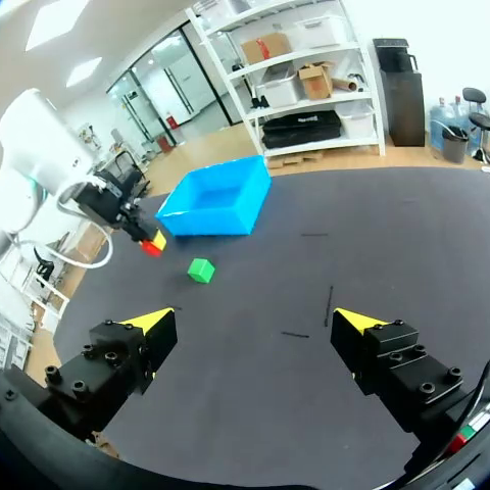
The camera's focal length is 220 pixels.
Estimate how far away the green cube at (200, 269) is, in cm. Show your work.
Actual span ≈ 4.5 cm
Endpoints: (189, 264), (212, 276)
Span in the image = √((212 − 189)² + (276 − 264)²) = 26 px
Depth = focal length × actual span ÷ span in the image = 220 × 4.5 ÷ 26 = 38.1 cm
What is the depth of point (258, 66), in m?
1.241
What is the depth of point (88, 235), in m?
2.592
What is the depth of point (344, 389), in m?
0.184
